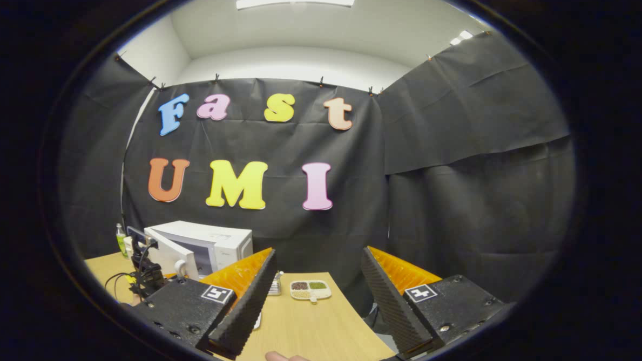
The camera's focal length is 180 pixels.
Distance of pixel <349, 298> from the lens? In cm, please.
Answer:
96.2
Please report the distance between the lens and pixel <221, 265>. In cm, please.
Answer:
49.8
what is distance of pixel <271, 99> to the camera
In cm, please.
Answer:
108.8
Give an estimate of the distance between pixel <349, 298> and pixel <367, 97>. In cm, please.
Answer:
175.7
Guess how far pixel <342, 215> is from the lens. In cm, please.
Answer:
106.0
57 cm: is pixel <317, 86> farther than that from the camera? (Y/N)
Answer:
Y
